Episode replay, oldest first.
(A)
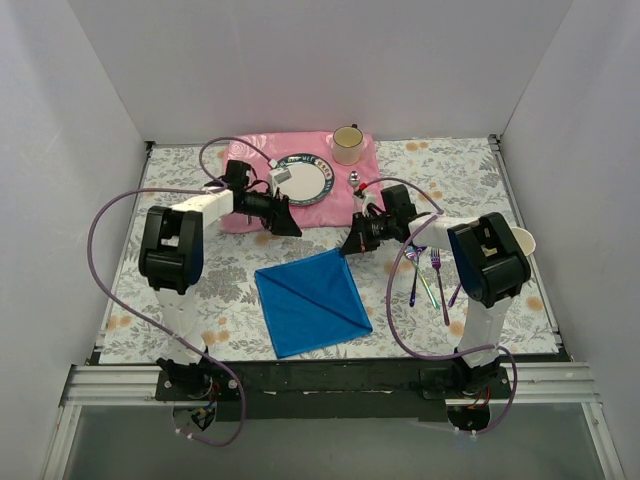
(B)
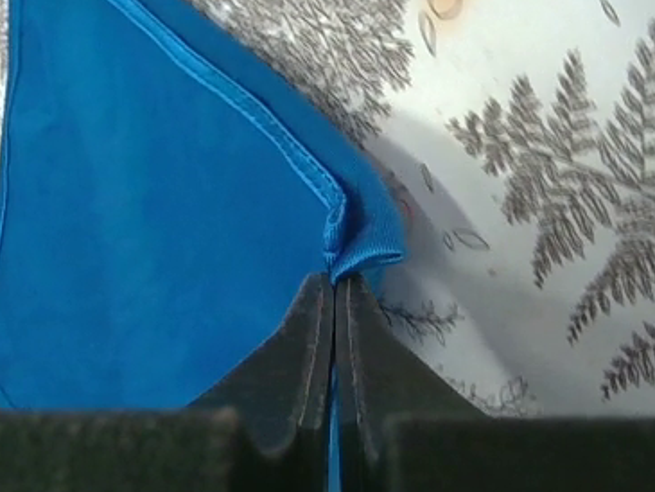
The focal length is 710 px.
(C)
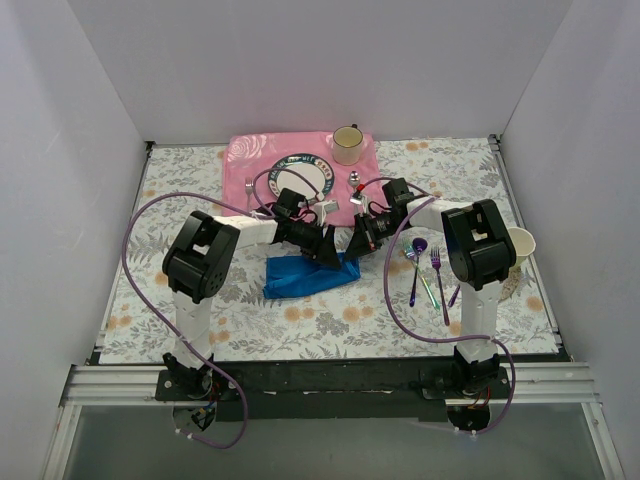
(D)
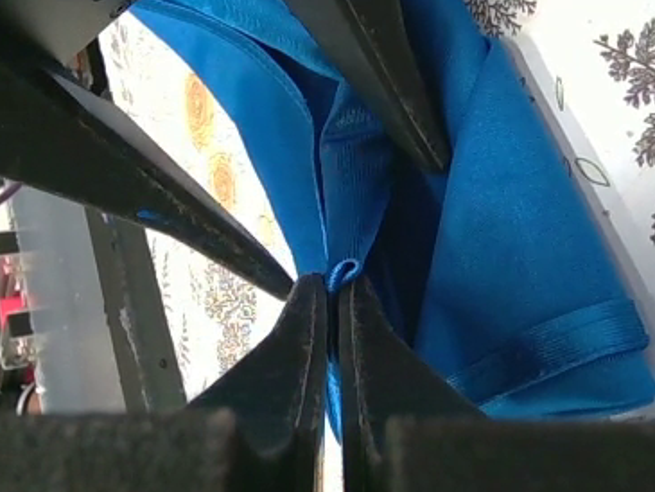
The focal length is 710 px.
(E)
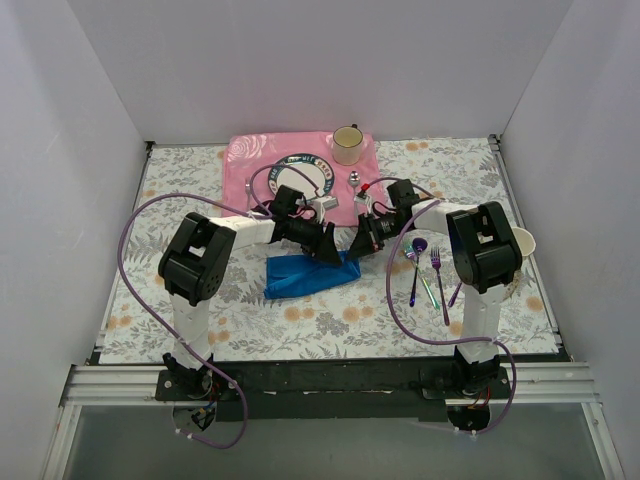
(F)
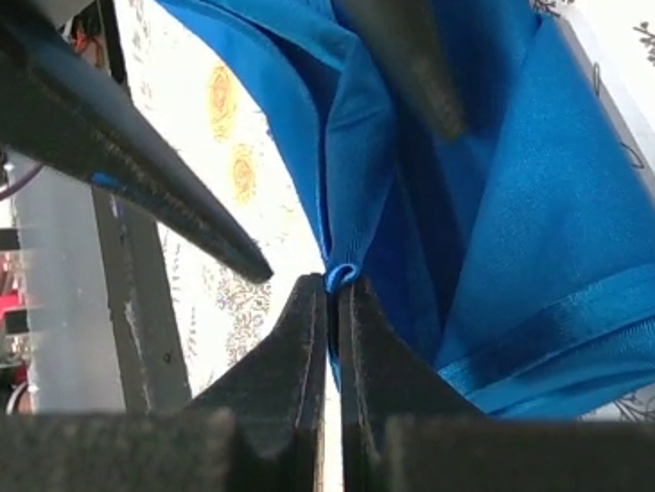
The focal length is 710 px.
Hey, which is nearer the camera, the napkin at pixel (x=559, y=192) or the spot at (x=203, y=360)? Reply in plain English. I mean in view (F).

the napkin at pixel (x=559, y=192)

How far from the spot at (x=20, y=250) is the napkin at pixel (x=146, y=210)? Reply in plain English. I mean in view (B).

Straight line: 10.1 centimetres.

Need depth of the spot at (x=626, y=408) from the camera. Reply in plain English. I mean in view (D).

I'd estimate 13.1 centimetres.

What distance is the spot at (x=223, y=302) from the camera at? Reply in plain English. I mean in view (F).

33.1 centimetres from the camera.

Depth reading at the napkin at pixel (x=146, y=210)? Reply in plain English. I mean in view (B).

The napkin at pixel (x=146, y=210) sits about 24.9 centimetres away.

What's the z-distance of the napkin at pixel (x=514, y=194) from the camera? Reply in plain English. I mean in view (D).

It's 14.2 centimetres away.

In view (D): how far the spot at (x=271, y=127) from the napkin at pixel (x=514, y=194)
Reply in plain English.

10.1 centimetres or so.

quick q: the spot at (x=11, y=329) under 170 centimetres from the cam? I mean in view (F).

yes

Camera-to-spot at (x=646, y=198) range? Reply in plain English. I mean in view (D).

Roughly 13.0 centimetres from the viewpoint.

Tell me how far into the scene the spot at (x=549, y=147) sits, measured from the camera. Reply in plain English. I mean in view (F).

Close to 14.3 centimetres.

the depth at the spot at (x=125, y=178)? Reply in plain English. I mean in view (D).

The camera is 12.6 centimetres from the spot at (x=125, y=178).

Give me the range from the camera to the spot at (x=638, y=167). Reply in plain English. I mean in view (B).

Close to 13.0 centimetres.

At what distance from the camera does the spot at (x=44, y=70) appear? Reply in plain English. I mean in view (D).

The spot at (x=44, y=70) sits about 11.3 centimetres away.

